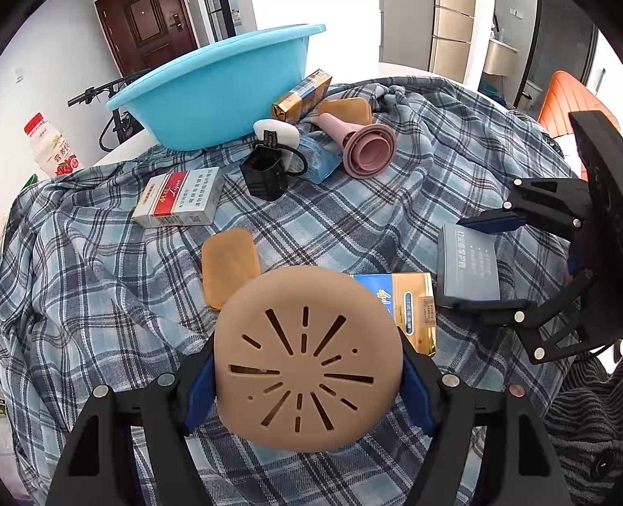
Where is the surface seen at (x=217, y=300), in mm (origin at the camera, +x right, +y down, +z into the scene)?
(-64, 32, 157)

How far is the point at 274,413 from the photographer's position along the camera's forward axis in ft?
0.259

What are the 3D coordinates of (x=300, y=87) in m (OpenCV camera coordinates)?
(-0.011, -0.178, 0.224)

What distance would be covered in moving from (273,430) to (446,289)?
0.432 ft

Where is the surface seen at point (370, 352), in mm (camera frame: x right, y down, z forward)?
(21, 35, 83)

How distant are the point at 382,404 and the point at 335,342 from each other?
0.032 meters

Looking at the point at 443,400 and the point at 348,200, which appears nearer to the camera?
the point at 443,400

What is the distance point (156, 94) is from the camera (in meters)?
0.166

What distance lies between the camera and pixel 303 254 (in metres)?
0.190

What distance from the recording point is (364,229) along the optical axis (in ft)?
0.650

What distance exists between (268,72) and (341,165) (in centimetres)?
12.4

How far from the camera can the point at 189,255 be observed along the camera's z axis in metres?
0.188

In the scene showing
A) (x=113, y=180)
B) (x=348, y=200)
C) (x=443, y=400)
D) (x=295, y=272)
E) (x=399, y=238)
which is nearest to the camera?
(x=443, y=400)

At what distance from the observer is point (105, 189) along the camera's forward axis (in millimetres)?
234

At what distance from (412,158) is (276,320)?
0.232 m

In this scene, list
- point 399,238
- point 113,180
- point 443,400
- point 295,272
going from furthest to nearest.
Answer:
point 113,180 → point 399,238 → point 295,272 → point 443,400

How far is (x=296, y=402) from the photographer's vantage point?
0.262 ft

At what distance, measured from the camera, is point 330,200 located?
215mm

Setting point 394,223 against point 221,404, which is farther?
point 394,223

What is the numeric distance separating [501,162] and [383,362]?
0.958ft

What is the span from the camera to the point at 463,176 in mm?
227

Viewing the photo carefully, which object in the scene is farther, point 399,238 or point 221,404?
point 399,238
